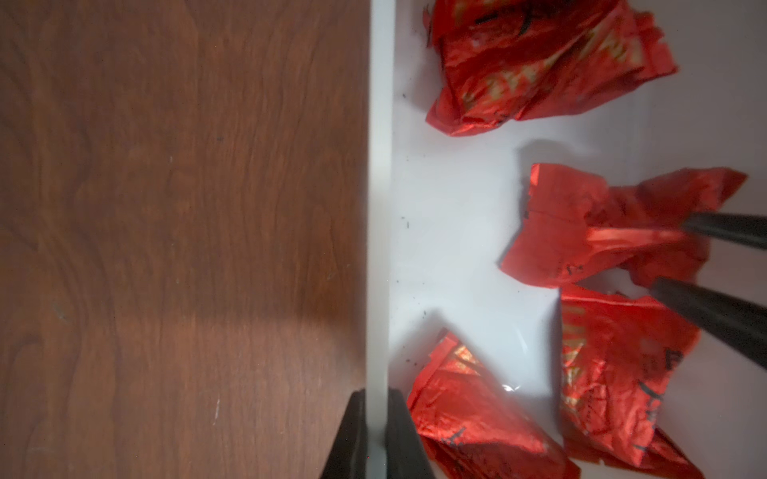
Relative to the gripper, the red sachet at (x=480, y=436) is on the right.
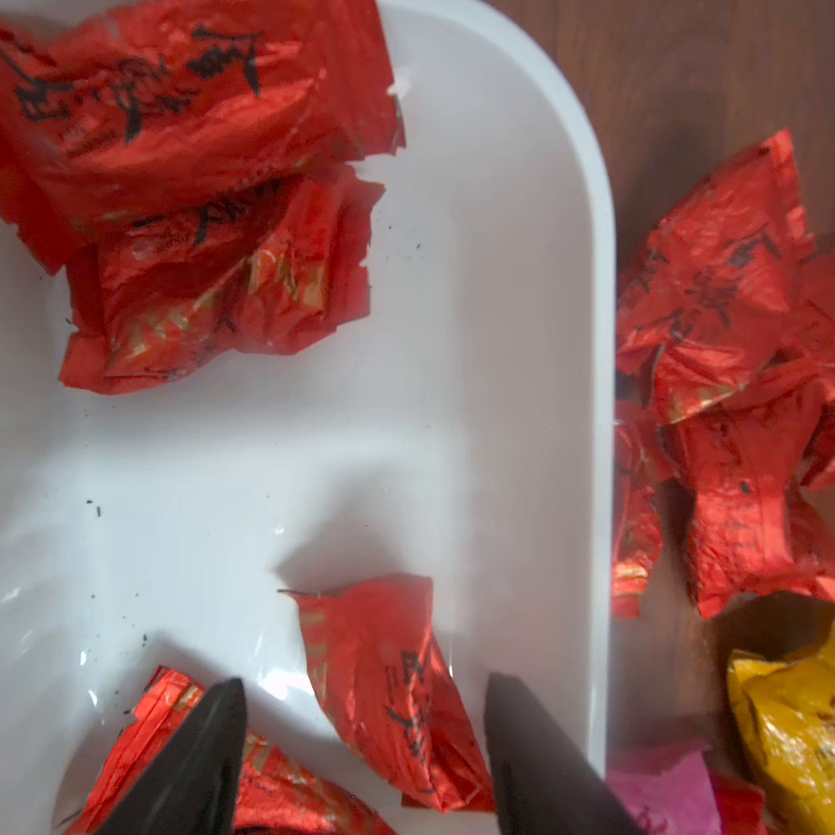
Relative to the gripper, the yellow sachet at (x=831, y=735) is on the right.
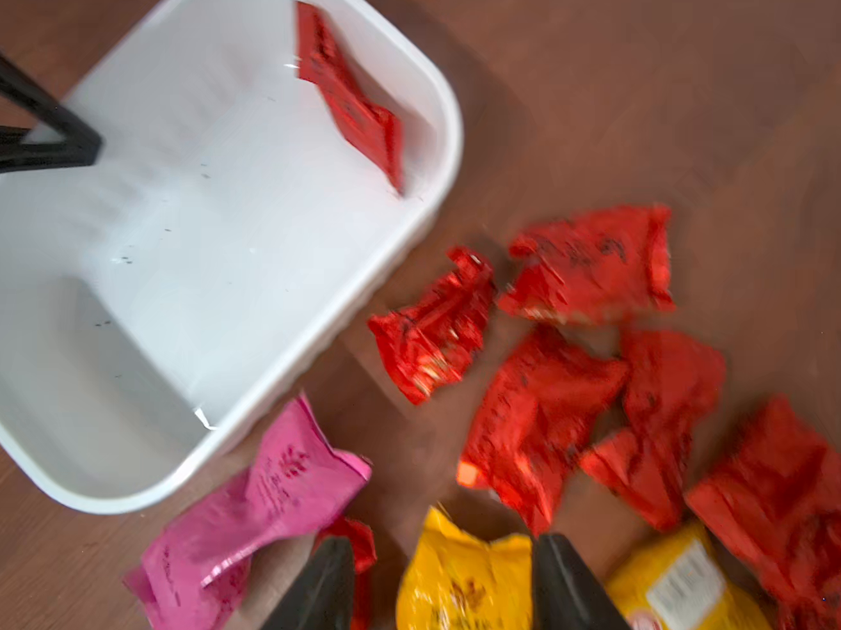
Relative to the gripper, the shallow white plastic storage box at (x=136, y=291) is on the left.
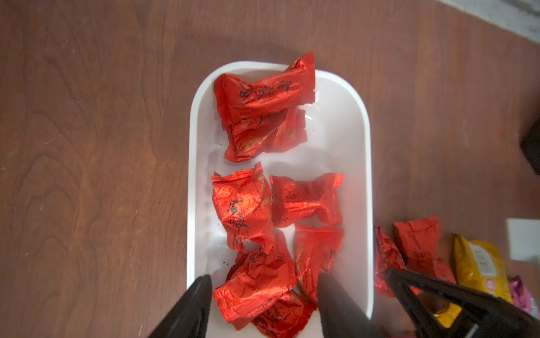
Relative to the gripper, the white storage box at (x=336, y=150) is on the right.
